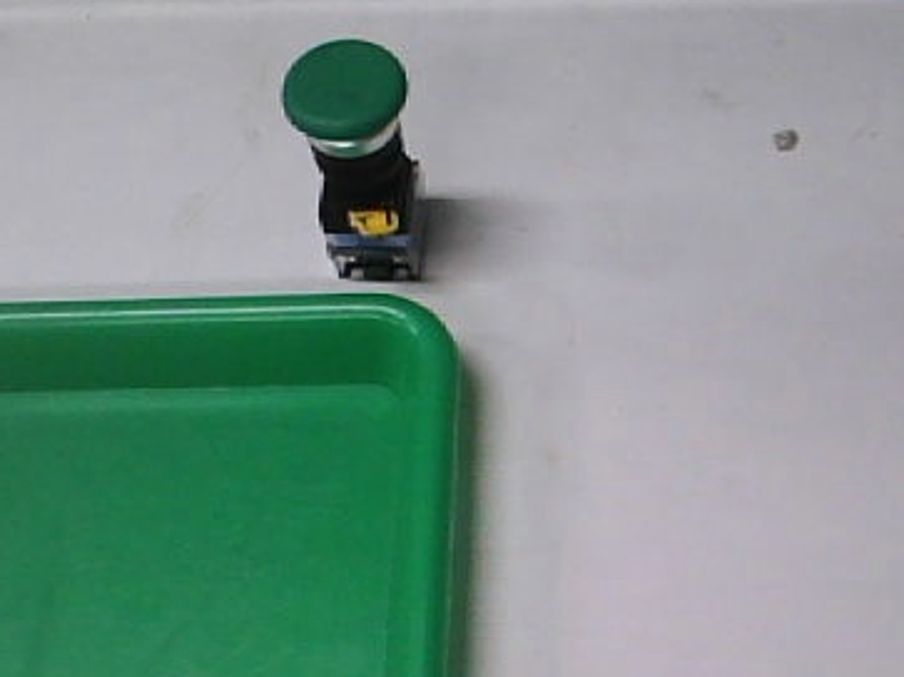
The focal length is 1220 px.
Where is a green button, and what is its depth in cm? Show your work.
Position in the image: (344, 90)
Edge pixels: (285, 90), (404, 90)
Size in the image = 404 - 285 = 119 px
True size ≈ 3.6 cm
Depth = focal length × true size / size in the image = 1220 × 3.6 / 119 = 36.9 cm
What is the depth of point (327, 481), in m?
0.40
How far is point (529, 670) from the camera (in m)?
0.36
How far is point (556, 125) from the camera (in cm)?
46.1
